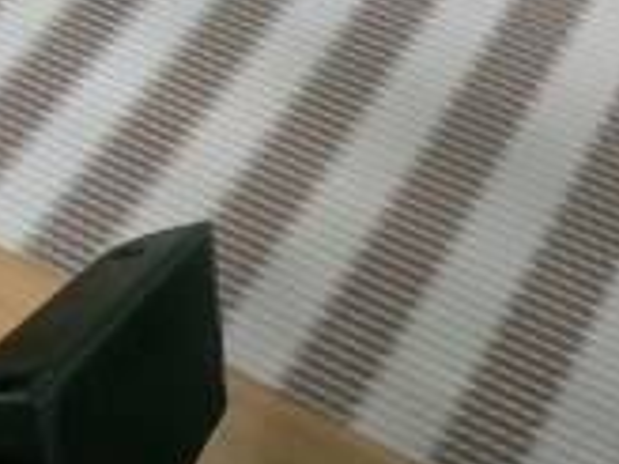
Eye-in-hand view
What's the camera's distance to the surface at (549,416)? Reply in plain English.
The surface at (549,416) appears at a camera distance of 104 mm.
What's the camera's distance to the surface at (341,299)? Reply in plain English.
The surface at (341,299) appears at a camera distance of 118 mm.
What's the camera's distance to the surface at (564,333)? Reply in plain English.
The surface at (564,333) appears at a camera distance of 108 mm.
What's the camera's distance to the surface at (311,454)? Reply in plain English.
The surface at (311,454) appears at a camera distance of 110 mm.
